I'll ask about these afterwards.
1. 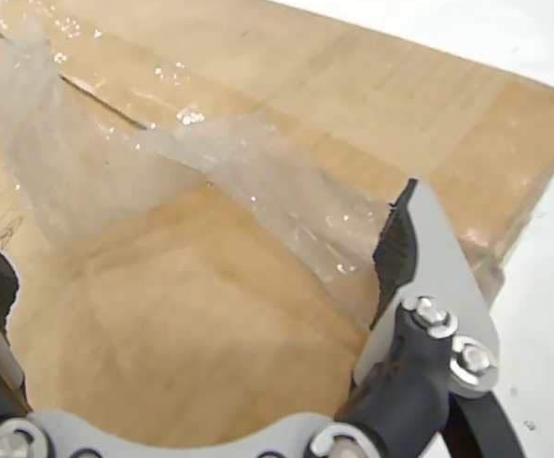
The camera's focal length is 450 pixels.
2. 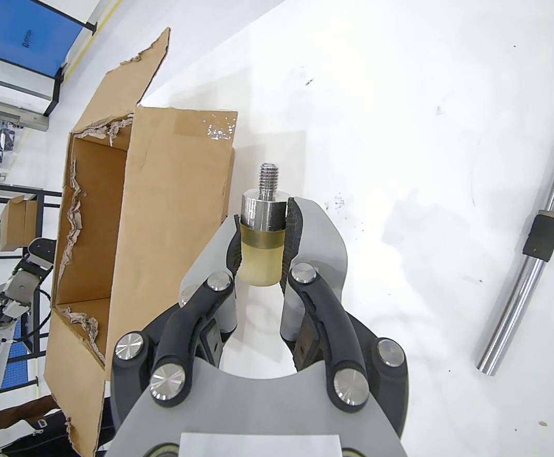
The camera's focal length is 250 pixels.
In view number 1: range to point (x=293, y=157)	6.8 in
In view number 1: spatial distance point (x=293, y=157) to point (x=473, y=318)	3.6 in
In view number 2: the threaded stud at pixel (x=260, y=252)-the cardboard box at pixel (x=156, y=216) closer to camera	the threaded stud
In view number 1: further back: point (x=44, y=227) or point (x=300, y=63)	point (x=300, y=63)
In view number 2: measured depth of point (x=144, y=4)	76.3 in
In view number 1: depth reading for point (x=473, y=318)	3.8 in
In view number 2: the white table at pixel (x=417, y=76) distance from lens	9.6 in
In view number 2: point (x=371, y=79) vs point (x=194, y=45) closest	point (x=371, y=79)
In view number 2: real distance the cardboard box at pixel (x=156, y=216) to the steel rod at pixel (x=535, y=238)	13.1 in
